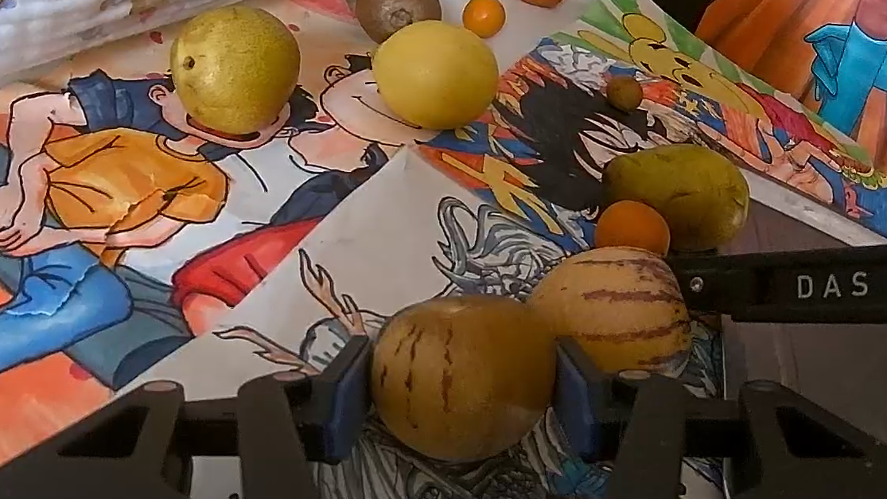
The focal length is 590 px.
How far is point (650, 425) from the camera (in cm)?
8.2
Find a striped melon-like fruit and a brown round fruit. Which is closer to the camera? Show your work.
Striped melon-like fruit: at (616, 300), depth ≈ 17.0 cm
Brown round fruit: at (462, 372), depth ≈ 12.5 cm
Comparison: 12.5 < 17.0
Closer to the camera: brown round fruit
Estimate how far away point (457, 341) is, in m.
0.13
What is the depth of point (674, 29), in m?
0.63
